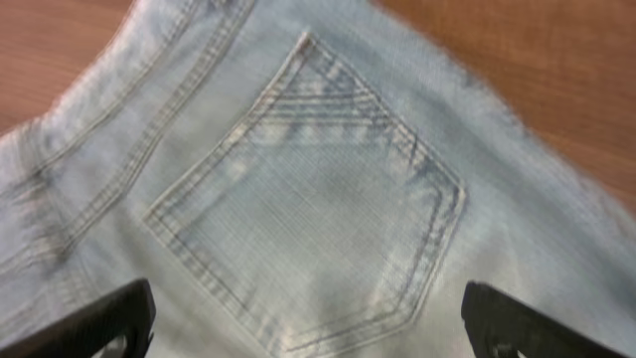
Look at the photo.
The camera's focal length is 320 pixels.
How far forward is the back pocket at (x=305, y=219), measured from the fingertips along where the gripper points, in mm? 67
